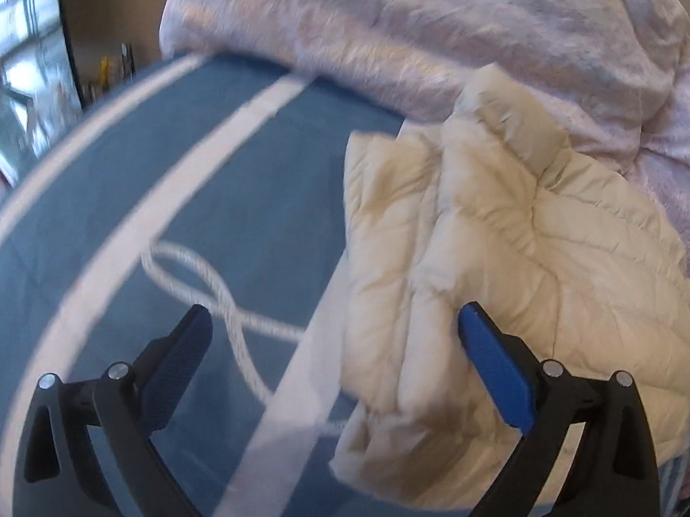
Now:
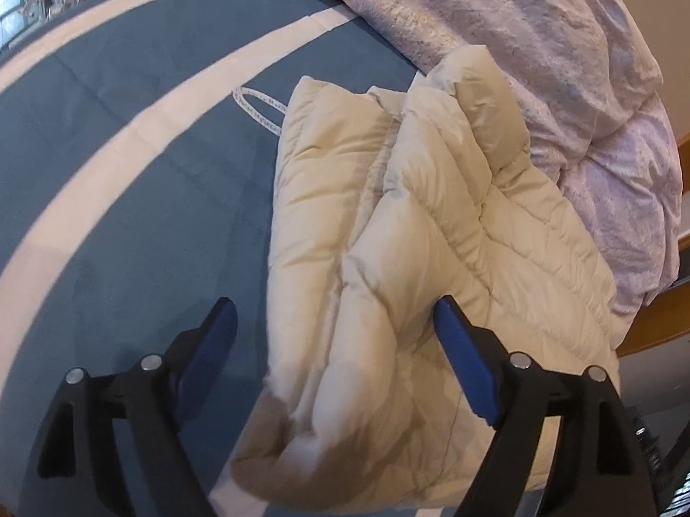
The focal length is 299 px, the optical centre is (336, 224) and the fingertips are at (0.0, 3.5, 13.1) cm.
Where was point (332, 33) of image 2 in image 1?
[278, 115]
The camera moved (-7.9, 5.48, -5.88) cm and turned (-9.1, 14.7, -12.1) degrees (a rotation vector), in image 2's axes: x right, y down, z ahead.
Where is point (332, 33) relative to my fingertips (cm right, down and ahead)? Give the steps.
Same point in image 1: (278, 115)
Lens distortion: significant, but it mostly cancels in the depth
Corrected for the turn = (278, 115) rotated by (9.1, -14.7, 12.1) degrees = (219, 25)
Disparity in x = 219 − 332 = -113 px
Pixels from centre = 219 − 336 = -117 px
Depth = (focal length × move right − pixels from centre × move ahead) ÷ disparity = (299 × (-7.9) − (-117) × (-5.88)) ÷ (-113) = (-2362.1 − 687.96) ÷ (-113) = -3050.06 ÷ (-113) = 27.0 cm
Right of the camera ≈ -0.4 cm
Down from the camera ≈ -20.2 cm
Offset = (right, down, depth) − fingertips = (-0.4, -20.2, 27.0) − (0.0, 3.5, 13.1) = (-0.4, -23.7, 13.9) cm
Would the fingertips close on that exact spot? no
